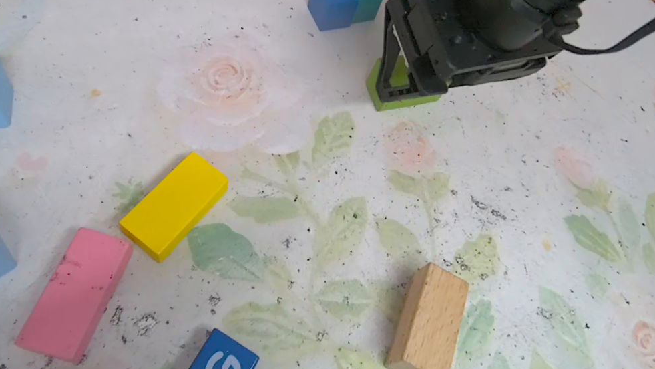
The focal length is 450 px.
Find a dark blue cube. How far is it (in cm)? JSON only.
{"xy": [332, 0], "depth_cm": 37.5}
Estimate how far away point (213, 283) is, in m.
0.27
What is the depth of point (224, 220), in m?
0.29
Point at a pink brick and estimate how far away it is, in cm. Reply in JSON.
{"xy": [61, 326], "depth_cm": 22.7}
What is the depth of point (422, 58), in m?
0.29
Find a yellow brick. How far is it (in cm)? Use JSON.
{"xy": [185, 195], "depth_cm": 27.6}
